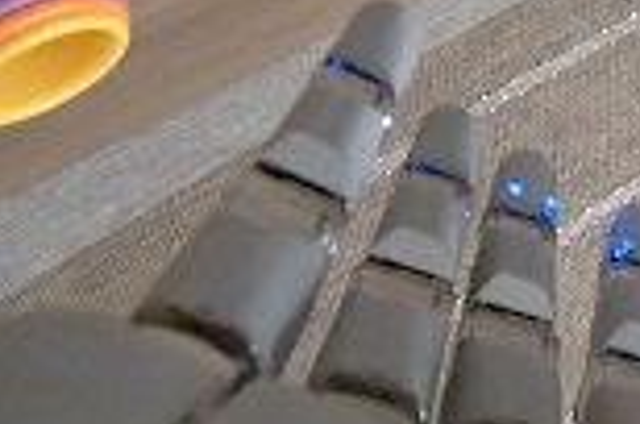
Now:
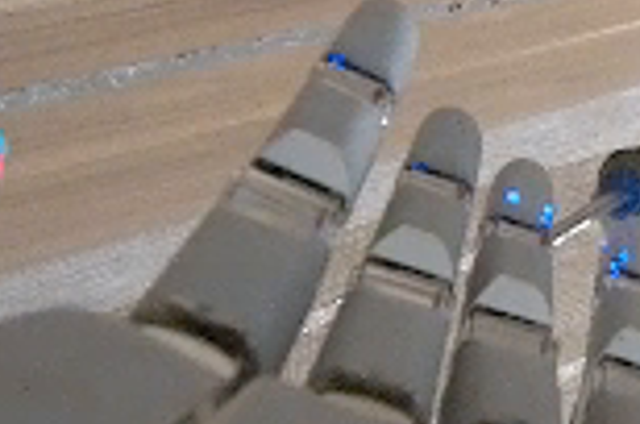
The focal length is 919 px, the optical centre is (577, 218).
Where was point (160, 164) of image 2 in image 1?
out of view
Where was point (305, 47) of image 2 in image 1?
out of view
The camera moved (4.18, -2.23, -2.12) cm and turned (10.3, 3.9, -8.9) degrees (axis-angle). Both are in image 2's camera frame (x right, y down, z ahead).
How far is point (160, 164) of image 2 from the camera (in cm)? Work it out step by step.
Match in image 1: out of view, so can't triangulate
Estimated depth ≈ 51.5 cm
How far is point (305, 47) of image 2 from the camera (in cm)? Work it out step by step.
Match in image 1: out of view, so can't triangulate
Estimated depth ≈ 45.8 cm
